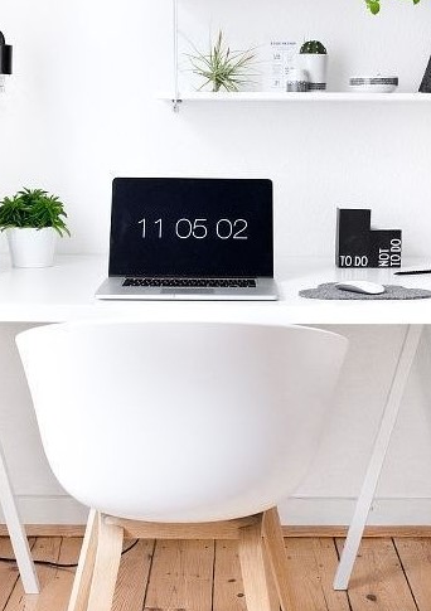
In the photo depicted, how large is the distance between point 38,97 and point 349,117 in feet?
2.70

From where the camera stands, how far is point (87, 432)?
1823mm

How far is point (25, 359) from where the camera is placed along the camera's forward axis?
72.6 inches

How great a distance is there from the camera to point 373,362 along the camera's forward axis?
3.00 m

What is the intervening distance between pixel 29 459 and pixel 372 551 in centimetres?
96

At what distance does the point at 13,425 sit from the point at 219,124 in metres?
1.00

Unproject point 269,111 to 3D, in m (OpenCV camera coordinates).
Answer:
(0.14, -0.51, 2.89)

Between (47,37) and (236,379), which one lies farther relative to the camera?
(47,37)

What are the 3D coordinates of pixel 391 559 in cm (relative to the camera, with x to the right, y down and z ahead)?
(46, 66, 288)

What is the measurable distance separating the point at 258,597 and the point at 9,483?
3.02 feet

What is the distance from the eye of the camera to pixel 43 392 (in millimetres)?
1837

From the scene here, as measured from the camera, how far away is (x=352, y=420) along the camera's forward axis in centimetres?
302

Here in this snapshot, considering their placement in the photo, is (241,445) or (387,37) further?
(387,37)

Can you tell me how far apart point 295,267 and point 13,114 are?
85 centimetres

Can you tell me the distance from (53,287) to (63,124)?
2.11ft

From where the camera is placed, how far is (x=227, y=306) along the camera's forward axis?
2262 millimetres

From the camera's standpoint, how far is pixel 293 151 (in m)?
2.91

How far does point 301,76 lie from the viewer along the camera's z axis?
8.92 ft

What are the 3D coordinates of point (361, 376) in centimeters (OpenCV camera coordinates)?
(40, 19, 300)

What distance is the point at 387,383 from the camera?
118 inches
